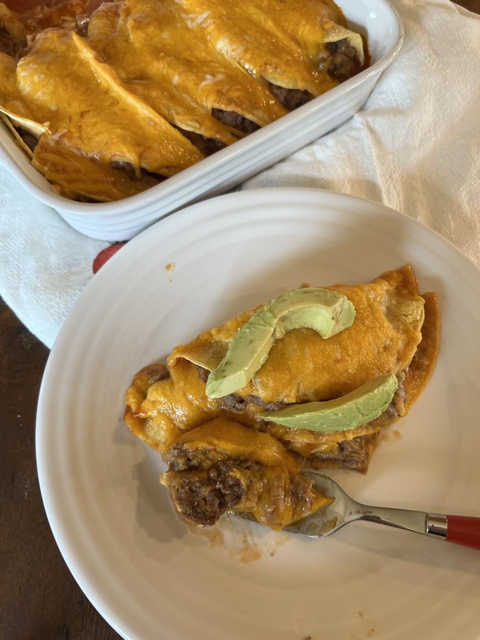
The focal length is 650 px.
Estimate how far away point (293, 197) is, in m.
0.415
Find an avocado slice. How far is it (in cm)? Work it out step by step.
Location: (274, 329)
Endpoints: (207, 380), (339, 293)
Size in the image = sqrt((339 - 207)^2 + (380 - 293)^2) = 158 px
True size ≈ 8.2 cm
Distance from the camera = focal length * true size / size in the image = 650 * 8.2 / 158 = 33.7 cm
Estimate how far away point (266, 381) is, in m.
0.349
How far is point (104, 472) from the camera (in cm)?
35.7
